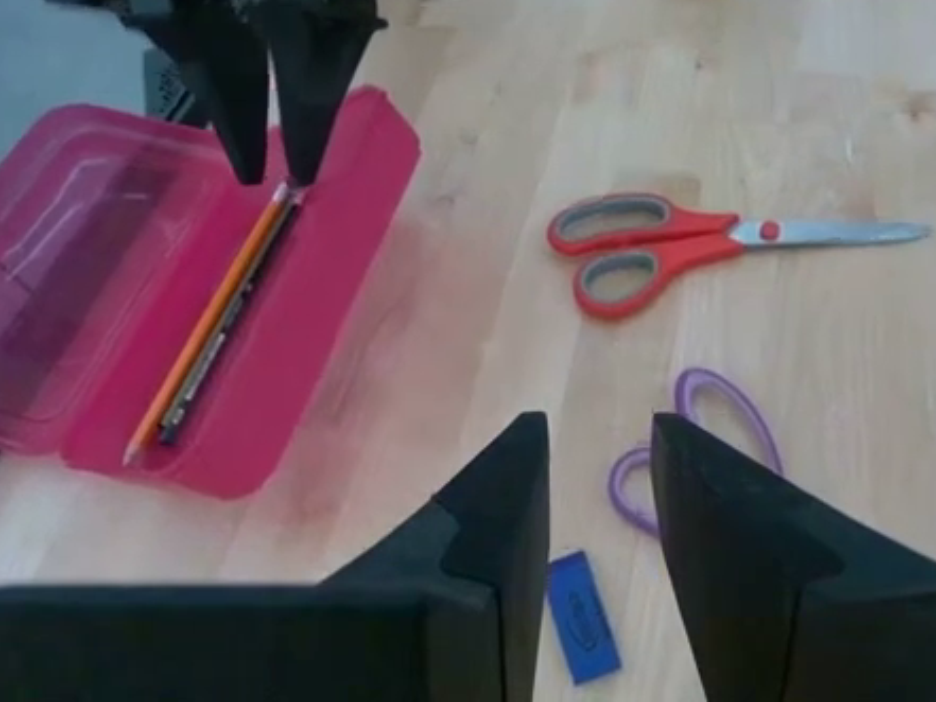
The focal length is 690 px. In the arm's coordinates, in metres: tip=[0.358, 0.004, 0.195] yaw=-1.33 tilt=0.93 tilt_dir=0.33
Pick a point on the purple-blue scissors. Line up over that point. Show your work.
Purple-blue scissors: at (697, 376)
Going straight down, the gripper lands at: (633, 642)
Gap right in the picture ≈ 0.039 m
Gap up in the picture ≈ 0.114 m
Picture right, in the arm's axes = (cos(yaw), sin(yaw)) = (cos(-1.33), sin(-1.33)) = (0.238, -0.971)
Picture up, in the arm's axes = (-sin(yaw), cos(yaw)) = (0.971, 0.238)
Move = gap right × picture right + gap up × picture up = 0.039 × (0.238, -0.971) + 0.114 × (0.971, 0.238) = (0.120, -0.011) m
Goal = tip + move = (0.358, 0.004) + (0.120, -0.011) = (0.478, -0.007) m
Length of the move = √(0.120² + (-0.011)²) = 0.121 m
Lined up already (within 0.02 m)? 0.121 ≥ 0.02, so no
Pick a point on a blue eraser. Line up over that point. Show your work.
Blue eraser: at (574, 599)
Going straight down, the gripper lands at: (633, 642)
Gap right in the picture ≈ -0.023 m
Gap up in the picture ≈ 0.016 m
Picture right, in the arm's axes = (cos(yaw), sin(yaw)) = (cos(-1.33), sin(-1.33)) = (0.238, -0.971)
Picture up, in the arm's axes = (-sin(yaw), cos(yaw)) = (0.971, 0.238)
Move = gap right × picture right + gap up × picture up = -0.023 × (0.238, -0.971) + 0.016 × (0.971, 0.238) = (0.010, 0.026) m
Goal = tip + move = (0.358, 0.004) + (0.010, 0.026) = (0.368, 0.030) m
Length of the move = √(0.010² + 0.026²) = 0.028 m
Lined up already (within 0.02 m)? 0.028 ≥ 0.02, so no
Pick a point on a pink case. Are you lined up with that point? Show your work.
Pink case: at (22, 334)
Going straight down, the gripper lands at: (633, 642)
Gap right in the picture ≈ -0.334 m
Gap up in the picture ≈ 0.166 m
Picture right, in the arm's axes = (cos(yaw), sin(yaw)) = (cos(-1.33), sin(-1.33)) = (0.238, -0.971)
Picture up, in the arm's axes = (-sin(yaw), cos(yaw)) = (0.971, 0.238)
Move = gap right × picture right + gap up × picture up = -0.334 × (0.238, -0.971) + 0.166 × (0.971, 0.238) = (0.082, 0.364) m
Goal = tip + move = (0.358, 0.004) + (0.082, 0.364) = (0.440, 0.368) m
Length of the move = √(0.082² + 0.364²) = 0.373 m
Lined up (within 0.02 m)? 0.373 ≥ 0.02, so no
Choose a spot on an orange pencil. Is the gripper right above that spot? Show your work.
Orange pencil: at (260, 234)
Going straight down, the gripper lands at: (633, 642)
Gap right in the picture ≈ -0.202 m
Gap up in the picture ≈ 0.224 m
Picture right, in the arm's axes = (cos(yaw), sin(yaw)) = (cos(-1.33), sin(-1.33)) = (0.238, -0.971)
Picture up, in the arm's axes = (-sin(yaw), cos(yaw)) = (0.971, 0.238)
Move = gap right × picture right + gap up × picture up = -0.202 × (0.238, -0.971) + 0.224 × (0.971, 0.238) = (0.169, 0.249) m
Goal = tip + move = (0.358, 0.004) + (0.169, 0.249) = (0.527, 0.253) m
Length of the move = √(0.169² + 0.249²) = 0.301 m
Lined up (within 0.02 m)? 0.301 ≥ 0.02, so no
